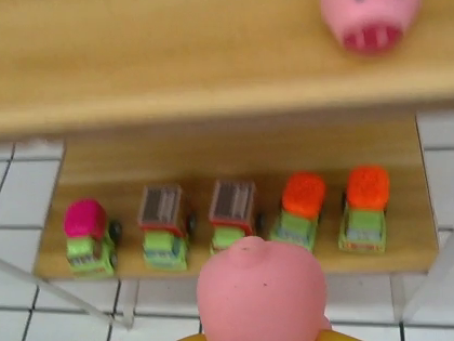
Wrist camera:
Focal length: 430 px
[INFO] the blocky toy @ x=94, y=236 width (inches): 1.4
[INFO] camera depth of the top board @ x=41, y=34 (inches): 6.6
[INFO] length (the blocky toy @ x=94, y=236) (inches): 2.1
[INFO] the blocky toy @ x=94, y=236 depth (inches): 11.4
